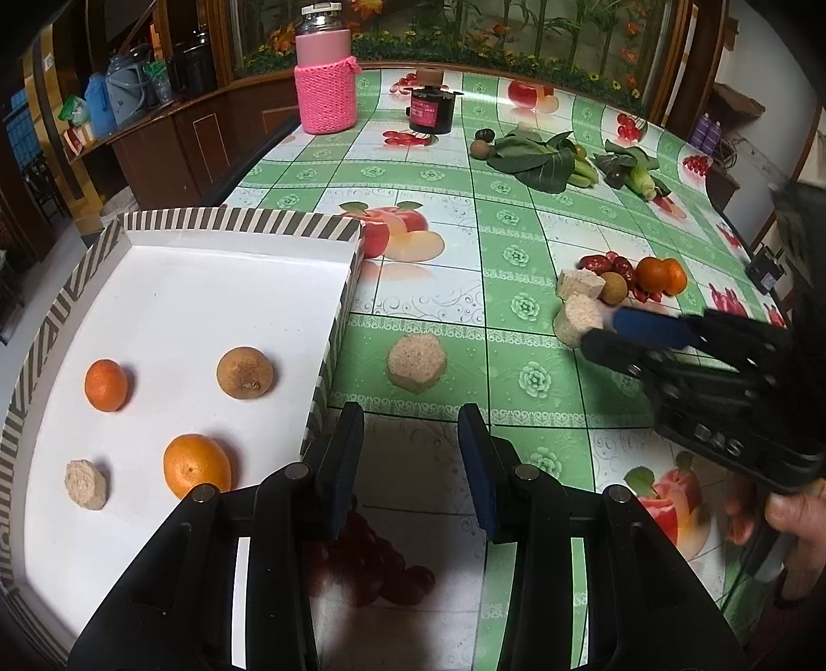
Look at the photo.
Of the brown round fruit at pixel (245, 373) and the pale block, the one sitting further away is the pale block.
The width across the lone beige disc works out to 3.1 cm.
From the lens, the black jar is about 32.3 cm away.
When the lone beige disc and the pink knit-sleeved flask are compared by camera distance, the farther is the pink knit-sleeved flask.
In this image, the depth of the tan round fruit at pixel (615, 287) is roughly 19.1 cm.
